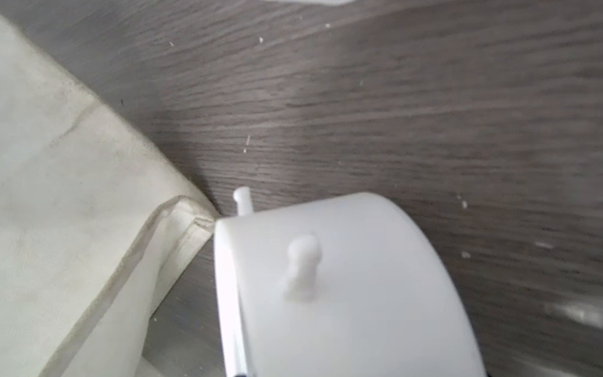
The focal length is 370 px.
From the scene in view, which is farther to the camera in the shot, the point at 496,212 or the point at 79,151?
the point at 79,151

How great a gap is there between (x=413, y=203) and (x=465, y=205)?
0.054 feet

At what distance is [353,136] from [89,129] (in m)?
0.14

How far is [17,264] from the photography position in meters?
0.17

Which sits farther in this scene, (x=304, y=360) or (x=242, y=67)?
(x=242, y=67)

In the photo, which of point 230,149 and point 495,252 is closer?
point 495,252

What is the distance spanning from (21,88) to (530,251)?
0.21 meters

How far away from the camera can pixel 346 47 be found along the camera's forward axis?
0.347 feet

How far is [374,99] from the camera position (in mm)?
105

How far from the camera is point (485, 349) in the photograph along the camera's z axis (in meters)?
0.10

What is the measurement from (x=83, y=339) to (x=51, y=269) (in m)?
0.03

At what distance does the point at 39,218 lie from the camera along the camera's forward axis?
0.580 feet

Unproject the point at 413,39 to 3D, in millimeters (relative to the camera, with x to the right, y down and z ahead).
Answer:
(29, -35, 89)

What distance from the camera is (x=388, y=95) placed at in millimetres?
101

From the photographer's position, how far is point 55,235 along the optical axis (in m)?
0.18

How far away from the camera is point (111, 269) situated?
17.6 centimetres

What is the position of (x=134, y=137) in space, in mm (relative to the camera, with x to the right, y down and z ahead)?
(-77, -23, 197)
